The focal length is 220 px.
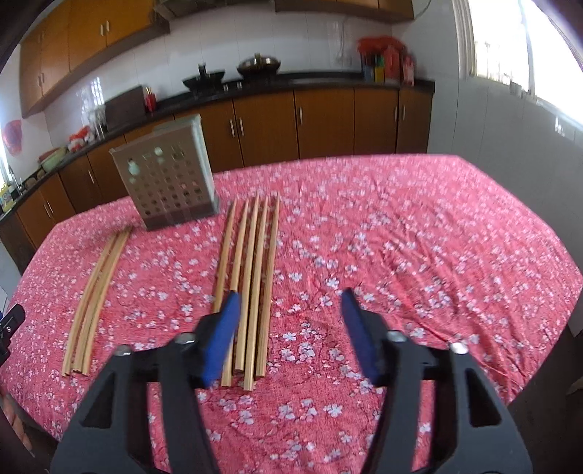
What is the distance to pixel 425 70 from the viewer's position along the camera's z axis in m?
1.227

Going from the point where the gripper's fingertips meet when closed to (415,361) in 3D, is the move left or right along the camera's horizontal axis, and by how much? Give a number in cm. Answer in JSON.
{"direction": "right", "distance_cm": 4.1}

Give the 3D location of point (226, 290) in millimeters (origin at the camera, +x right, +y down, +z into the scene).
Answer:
(-64, 53, 213)

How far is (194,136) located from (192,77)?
1374 mm

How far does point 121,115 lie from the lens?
1.286 metres

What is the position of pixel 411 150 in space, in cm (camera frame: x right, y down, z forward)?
(100.4, -72.1, 158.3)

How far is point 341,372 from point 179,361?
127 mm

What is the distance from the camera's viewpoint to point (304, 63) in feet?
4.872

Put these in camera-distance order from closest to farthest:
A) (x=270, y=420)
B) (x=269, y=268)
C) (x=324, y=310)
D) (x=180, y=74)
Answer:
1. (x=270, y=420)
2. (x=324, y=310)
3. (x=269, y=268)
4. (x=180, y=74)

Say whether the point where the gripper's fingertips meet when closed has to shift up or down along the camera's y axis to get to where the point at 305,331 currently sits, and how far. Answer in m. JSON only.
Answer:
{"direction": "down", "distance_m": 0.042}

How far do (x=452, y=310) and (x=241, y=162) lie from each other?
1440 mm

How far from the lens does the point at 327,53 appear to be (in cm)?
145.0

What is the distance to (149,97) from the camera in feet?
4.222

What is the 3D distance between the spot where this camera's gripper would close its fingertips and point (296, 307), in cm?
7.0

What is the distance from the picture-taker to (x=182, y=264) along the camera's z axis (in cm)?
24.5

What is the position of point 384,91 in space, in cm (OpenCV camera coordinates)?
(65.4, -102.6, 124.4)

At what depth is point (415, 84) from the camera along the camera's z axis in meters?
1.299

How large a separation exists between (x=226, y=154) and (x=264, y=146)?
0.813 feet

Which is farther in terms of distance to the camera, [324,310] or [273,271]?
[273,271]

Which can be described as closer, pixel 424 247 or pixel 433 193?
pixel 424 247

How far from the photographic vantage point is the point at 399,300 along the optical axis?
0.184 meters

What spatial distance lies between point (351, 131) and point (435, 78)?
92.4 cm

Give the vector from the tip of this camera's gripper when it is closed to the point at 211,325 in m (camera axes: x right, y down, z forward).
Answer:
(-0.035, 0.001, -0.043)

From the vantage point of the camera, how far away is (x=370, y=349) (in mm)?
73

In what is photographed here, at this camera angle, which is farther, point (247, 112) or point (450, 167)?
point (247, 112)

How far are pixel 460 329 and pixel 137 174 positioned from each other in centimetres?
41.5

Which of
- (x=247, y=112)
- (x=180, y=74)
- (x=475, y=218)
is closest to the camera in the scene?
(x=475, y=218)
